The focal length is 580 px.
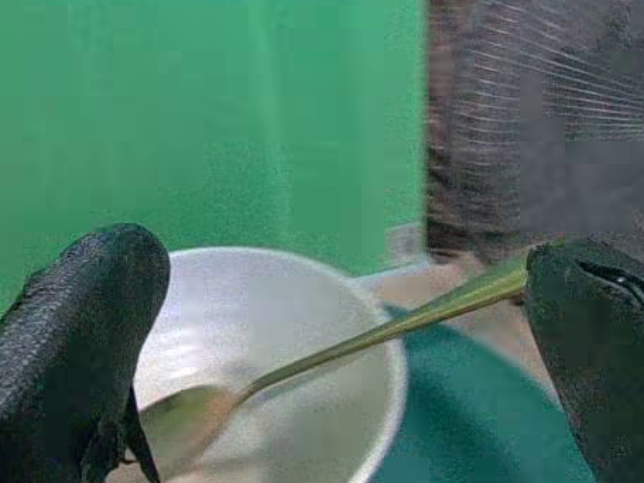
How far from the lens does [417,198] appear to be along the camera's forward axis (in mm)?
338

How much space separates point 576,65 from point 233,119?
32.6 centimetres

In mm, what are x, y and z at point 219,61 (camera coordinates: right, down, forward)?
(-49, -85, 268)

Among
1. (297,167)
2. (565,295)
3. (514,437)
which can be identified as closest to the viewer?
(565,295)

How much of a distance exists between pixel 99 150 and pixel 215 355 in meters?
0.11

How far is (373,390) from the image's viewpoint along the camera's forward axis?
0.634 ft

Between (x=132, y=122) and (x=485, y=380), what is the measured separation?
0.638 feet

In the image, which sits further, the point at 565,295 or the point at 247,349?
the point at 247,349

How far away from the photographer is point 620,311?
75mm

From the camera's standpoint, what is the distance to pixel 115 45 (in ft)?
0.82

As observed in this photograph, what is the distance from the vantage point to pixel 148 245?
3.61 inches

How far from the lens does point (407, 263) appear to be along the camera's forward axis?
360mm

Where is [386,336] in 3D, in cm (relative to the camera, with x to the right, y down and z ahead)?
(2.1, 3.2, 19.7)

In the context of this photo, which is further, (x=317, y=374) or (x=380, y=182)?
(x=380, y=182)

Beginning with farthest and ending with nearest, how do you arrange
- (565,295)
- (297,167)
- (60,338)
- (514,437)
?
(297,167) > (514,437) > (565,295) > (60,338)

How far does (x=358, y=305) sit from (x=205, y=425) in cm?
7.8

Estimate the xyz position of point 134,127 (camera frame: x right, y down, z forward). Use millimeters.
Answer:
(-90, -54, 271)

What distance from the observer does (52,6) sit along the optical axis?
237 millimetres

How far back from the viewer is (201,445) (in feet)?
0.75

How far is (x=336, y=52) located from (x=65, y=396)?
24.6cm

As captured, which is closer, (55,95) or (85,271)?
(85,271)

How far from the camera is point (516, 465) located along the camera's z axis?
20.6 cm
